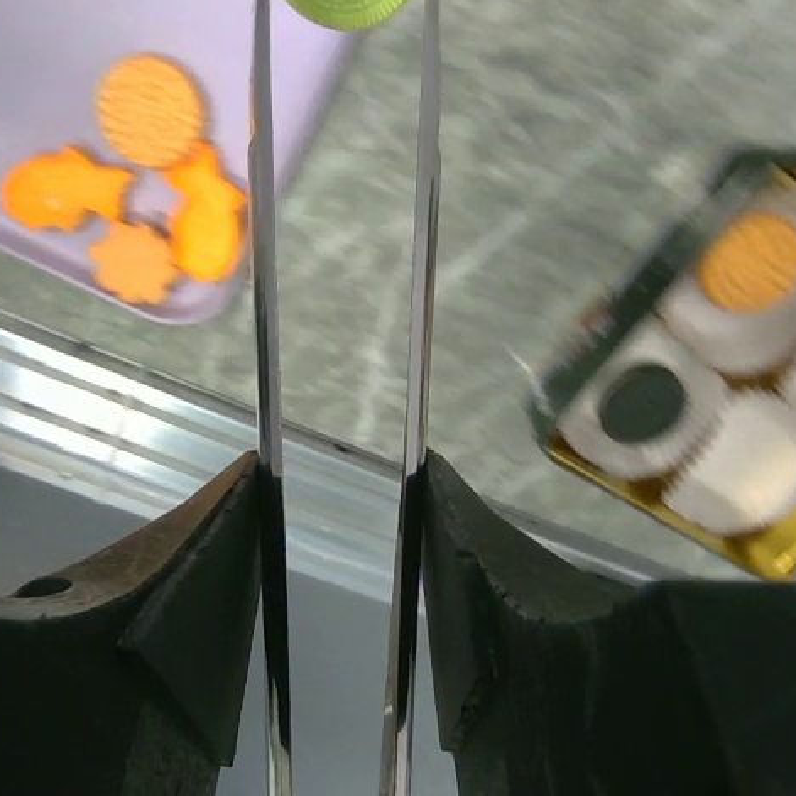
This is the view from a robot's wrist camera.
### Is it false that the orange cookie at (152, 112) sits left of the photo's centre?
No.

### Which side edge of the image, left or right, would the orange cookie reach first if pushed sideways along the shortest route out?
Left.

